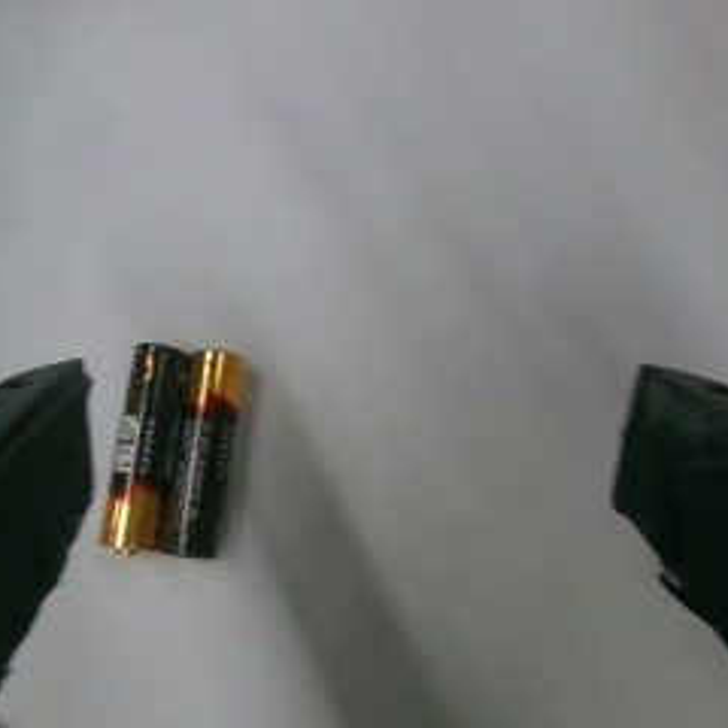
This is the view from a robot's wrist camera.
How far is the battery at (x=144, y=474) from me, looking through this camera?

About 6.1 inches from the camera.

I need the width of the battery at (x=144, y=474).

Looks like 0.6 inches.

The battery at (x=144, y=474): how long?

I'd guess 1.9 inches.

